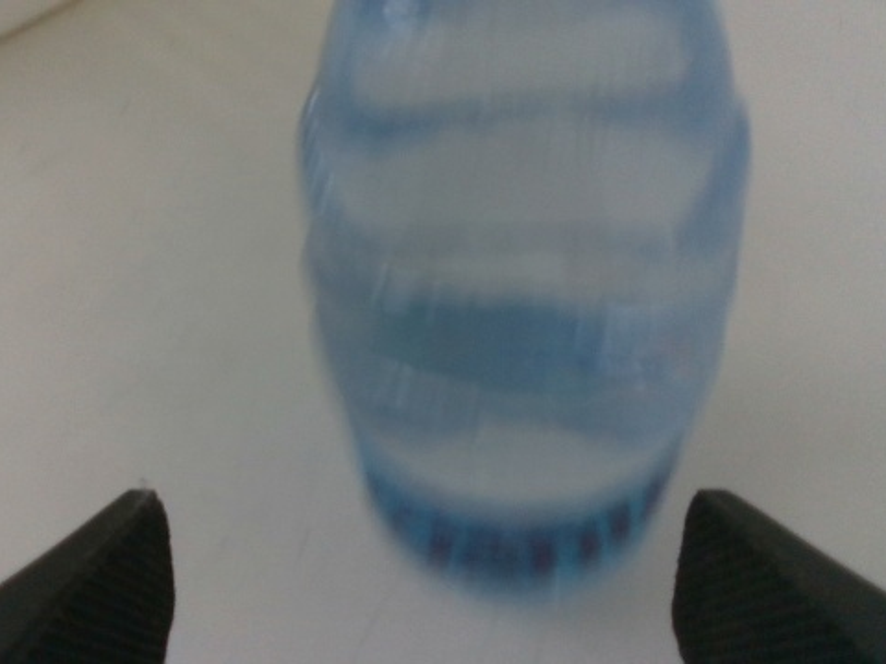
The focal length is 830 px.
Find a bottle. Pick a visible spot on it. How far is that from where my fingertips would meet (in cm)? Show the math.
Where the fingertips would meet: at (420, 560), depth ~ 11.9 cm
Bottle: at (528, 277), depth ~ 23.5 cm
Ahead = object depth - fingertip depth = 23.5 - 11.9 = 11.6 cm
Right of the fingertips ~ 3.8 cm
Down from the fingertips ~ -4.9 cm
Straight-line distance = sqrt(ahead**2 + right**2 + down**2) = sqrt(11.6**2 + 3.8**2 + (-4.9)**2) = 13.2 cm
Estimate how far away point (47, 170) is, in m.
0.281
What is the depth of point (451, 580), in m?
0.185
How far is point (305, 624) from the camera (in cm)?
18.2
